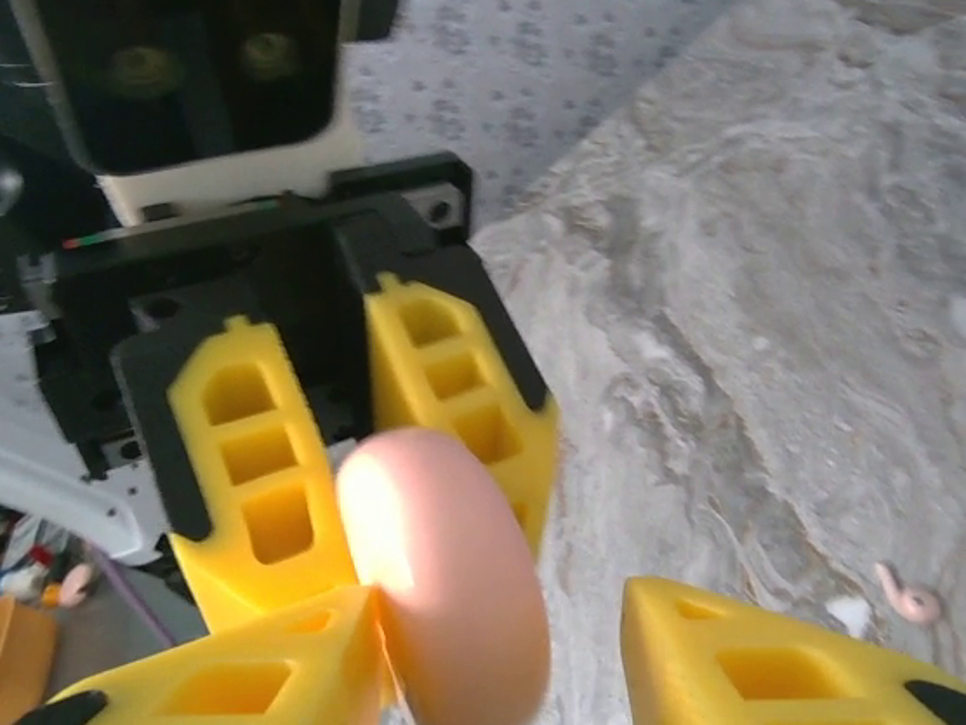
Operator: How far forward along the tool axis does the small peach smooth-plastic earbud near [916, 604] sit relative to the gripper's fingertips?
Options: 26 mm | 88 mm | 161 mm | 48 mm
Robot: 161 mm
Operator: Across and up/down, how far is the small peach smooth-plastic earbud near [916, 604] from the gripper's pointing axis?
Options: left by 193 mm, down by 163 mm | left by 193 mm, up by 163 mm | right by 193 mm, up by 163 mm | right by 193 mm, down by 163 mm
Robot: right by 193 mm, down by 163 mm
